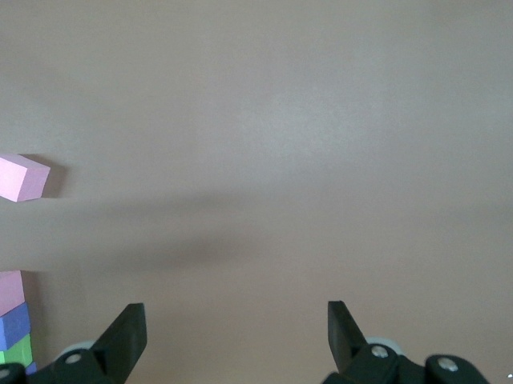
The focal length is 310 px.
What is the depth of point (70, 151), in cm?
55.2
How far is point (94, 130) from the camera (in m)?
0.549
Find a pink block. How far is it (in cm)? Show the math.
Location: (24, 176)
Endpoints: (25, 158), (25, 200)
Size in the image = 200 - 158 = 42 px
Real size ~ 7.3 cm
Depth = focal length * real size / size in the image = 310 * 7.3 / 42 = 53.9 cm
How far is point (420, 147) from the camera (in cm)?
57.1
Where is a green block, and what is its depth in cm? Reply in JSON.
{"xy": [20, 352], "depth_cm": 55.7}
